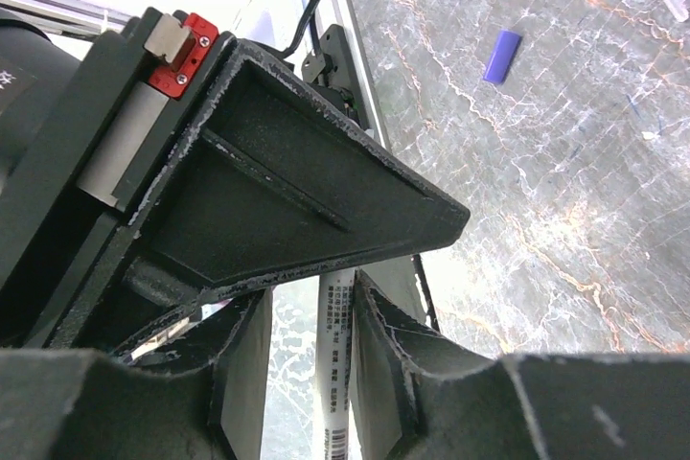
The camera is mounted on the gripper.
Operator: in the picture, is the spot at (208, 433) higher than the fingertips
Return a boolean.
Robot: false
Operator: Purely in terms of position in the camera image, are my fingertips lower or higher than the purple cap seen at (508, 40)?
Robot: lower
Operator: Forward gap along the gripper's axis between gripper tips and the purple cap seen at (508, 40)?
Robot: 17.3 centimeters
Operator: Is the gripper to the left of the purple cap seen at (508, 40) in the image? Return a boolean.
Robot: true
